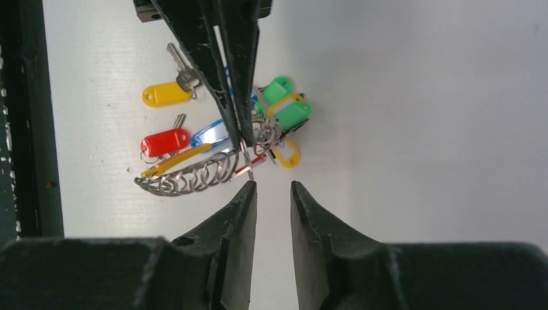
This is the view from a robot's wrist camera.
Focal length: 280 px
How far away from the viewer does the desk located at column 420, row 129 sit? No need to be exact. Reply in plain English.
Answer:
Seen from the camera, the desk located at column 420, row 129 lies at a depth of 12 in.
Could you estimate how far the spot at column 14, row 133 is from the camera? No need to be exact. Reply in plain English.
Answer:
The spot at column 14, row 133 lies at roughly 11 in from the camera.
The spot at column 254, row 22 and the spot at column 107, row 195: which of them is farther from the lens? Reply in plain English.
Answer:
Of the spot at column 254, row 22 and the spot at column 107, row 195, the more remote from the camera is the spot at column 107, row 195.
